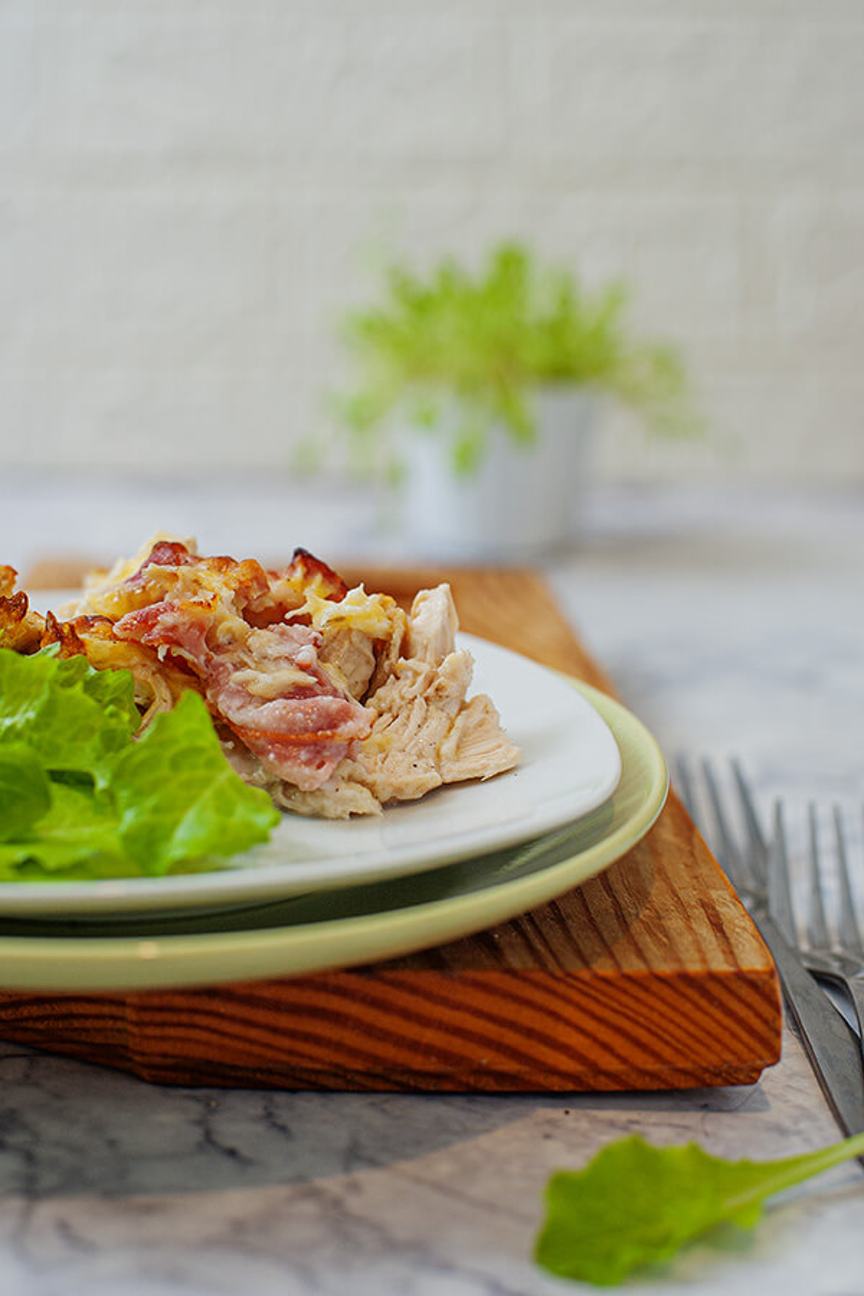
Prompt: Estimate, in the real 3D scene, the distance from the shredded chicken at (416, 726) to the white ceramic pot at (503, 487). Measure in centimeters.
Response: roughly 63.2 cm

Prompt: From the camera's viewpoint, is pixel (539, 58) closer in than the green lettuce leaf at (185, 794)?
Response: nope

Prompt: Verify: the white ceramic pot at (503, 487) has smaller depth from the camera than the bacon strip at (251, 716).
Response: nope

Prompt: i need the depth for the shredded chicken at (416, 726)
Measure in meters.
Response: roughly 0.547 m

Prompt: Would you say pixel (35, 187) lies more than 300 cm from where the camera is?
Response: nope

